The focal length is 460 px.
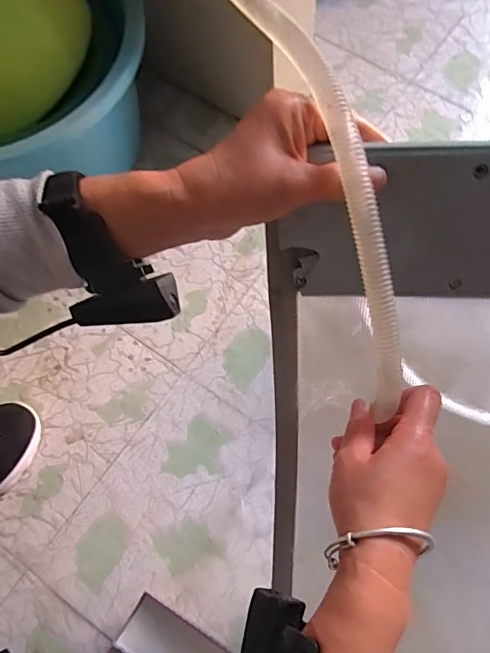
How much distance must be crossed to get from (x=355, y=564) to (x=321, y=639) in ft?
0.137

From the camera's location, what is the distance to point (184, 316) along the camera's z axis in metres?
0.650

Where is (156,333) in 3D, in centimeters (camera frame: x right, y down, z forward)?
(-11.9, 1.3, 64.6)

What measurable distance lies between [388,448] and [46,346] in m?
0.517

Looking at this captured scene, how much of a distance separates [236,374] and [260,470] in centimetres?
12.8

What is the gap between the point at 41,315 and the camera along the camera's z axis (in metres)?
0.667

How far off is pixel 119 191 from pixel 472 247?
0.737 feet

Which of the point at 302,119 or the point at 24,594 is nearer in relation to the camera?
the point at 302,119

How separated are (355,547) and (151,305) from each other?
0.670ft

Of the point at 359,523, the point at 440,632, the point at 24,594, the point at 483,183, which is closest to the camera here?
the point at 359,523

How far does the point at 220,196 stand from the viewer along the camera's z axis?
27.1 centimetres

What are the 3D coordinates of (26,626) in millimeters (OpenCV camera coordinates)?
(-252, 349, 518)

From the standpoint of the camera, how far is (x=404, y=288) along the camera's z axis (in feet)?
1.091

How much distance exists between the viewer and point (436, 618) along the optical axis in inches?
18.67

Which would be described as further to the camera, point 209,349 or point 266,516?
point 209,349

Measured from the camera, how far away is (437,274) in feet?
1.054

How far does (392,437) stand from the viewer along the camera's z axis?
11.01 inches

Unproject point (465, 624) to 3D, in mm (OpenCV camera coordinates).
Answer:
(245, 332, 466)

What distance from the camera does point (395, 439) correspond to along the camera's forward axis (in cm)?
27.8

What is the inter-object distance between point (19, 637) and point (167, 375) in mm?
348

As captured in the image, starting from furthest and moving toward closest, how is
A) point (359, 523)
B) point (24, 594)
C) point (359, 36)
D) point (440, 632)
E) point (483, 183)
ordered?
point (359, 36), point (24, 594), point (440, 632), point (483, 183), point (359, 523)

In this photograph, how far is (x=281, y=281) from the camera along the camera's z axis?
1.151 ft

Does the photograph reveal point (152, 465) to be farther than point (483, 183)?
Yes
